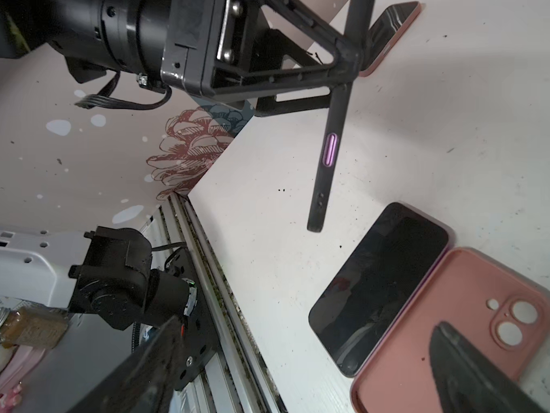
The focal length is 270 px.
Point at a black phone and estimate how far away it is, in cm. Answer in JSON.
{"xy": [405, 241], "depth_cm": 25.6}
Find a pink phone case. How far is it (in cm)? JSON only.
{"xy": [394, 399], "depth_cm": 20.6}
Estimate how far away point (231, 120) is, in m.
0.66
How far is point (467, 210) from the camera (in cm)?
24.8
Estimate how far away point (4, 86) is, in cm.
44.8
